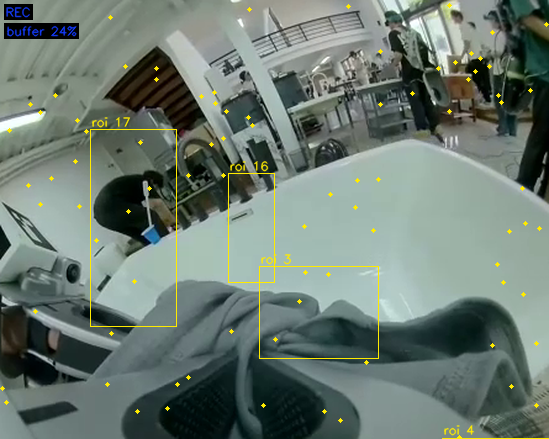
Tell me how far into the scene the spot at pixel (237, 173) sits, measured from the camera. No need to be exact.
The estimated depth of the spot at pixel (237, 173) from the camera is 288 cm.

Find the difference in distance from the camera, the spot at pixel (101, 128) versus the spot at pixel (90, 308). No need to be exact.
The depth of the spot at pixel (101, 128) exceeds that of the spot at pixel (90, 308) by 303 cm.

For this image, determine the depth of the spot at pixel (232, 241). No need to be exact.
As far as I can tell, the spot at pixel (232, 241) is 73 cm from the camera.

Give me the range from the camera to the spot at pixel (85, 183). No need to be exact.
The range from the camera to the spot at pixel (85, 183) is 267 cm.

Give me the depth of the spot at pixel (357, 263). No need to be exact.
As far as I can tell, the spot at pixel (357, 263) is 73 cm from the camera.

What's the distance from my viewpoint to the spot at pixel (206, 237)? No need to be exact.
The distance from the camera to the spot at pixel (206, 237) comes out to 73 cm.

